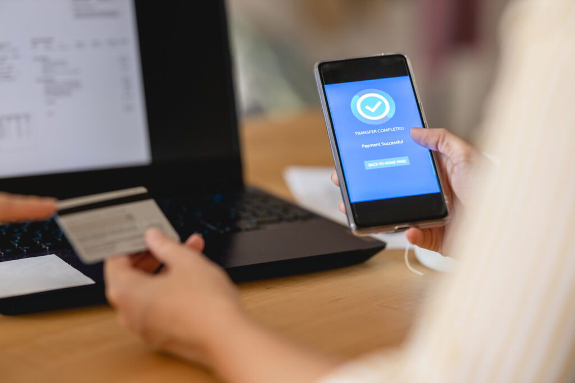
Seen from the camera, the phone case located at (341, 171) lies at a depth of 0.711 m.
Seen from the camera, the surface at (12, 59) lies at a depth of 0.897 m.
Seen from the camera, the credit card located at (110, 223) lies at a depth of 0.603 m.
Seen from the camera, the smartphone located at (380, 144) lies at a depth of 0.724 m.
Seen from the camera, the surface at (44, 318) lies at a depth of 0.646 m.
